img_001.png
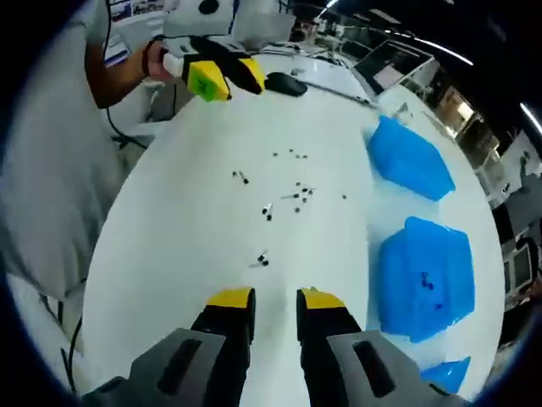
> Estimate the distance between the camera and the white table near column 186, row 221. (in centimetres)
16.1
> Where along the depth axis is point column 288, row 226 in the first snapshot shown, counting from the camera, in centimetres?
17.5
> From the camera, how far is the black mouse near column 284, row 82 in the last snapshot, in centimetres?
30.4
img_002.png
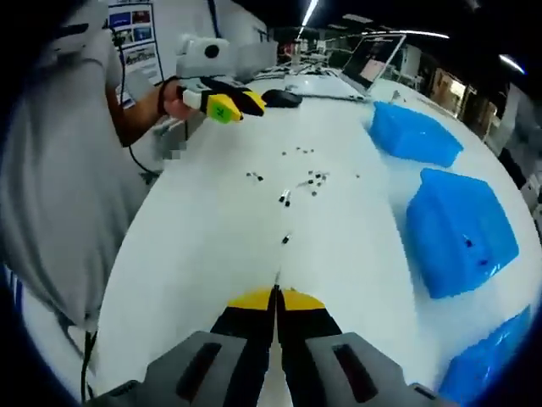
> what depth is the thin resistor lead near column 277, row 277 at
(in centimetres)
13.0
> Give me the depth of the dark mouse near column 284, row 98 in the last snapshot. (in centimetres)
34.4
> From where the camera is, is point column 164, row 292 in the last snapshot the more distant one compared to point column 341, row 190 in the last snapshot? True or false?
false
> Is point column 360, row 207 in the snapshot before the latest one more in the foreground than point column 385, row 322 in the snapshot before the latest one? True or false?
false
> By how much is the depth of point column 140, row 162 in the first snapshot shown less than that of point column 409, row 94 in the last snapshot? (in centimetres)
46.0
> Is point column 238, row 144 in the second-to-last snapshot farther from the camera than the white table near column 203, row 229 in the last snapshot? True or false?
true
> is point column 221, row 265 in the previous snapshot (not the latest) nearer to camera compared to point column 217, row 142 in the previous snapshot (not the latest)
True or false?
true
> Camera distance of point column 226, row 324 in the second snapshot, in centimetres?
6.3
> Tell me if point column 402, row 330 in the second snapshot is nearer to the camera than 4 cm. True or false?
false
